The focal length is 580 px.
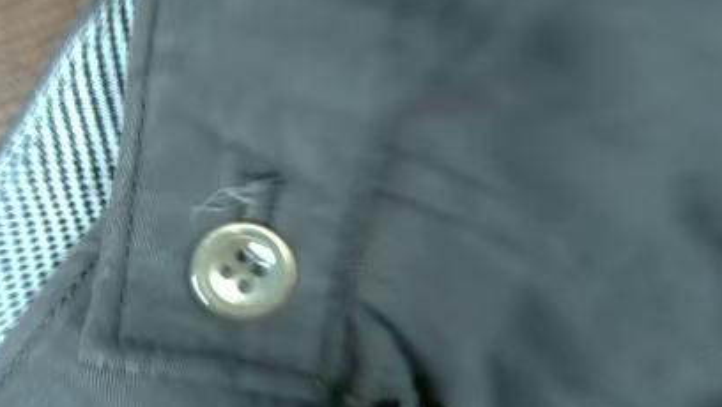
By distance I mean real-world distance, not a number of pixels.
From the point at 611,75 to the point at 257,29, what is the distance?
65 millimetres

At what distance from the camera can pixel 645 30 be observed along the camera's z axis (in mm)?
107

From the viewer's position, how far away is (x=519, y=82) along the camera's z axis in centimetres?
10.4

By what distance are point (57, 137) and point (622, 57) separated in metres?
0.098

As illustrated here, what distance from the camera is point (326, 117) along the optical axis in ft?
0.320

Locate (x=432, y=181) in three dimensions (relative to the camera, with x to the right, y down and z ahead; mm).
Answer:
(13, -4, 102)

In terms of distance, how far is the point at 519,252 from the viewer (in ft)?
0.345

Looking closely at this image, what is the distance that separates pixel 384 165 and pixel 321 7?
0.091 ft

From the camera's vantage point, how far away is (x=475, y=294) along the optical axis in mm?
104

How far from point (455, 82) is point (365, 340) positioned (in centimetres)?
4.8

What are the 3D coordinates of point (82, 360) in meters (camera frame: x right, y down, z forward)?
(-0.043, 0.024, 0.092)

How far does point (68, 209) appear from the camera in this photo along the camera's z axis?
3.56 inches

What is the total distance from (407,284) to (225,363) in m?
0.034

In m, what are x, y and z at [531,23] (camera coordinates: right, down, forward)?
(0.031, -0.033, 0.103)

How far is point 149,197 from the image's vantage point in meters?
0.092

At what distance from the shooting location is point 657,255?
0.361ft

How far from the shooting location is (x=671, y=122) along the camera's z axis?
10.9 cm

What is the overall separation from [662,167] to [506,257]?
38mm
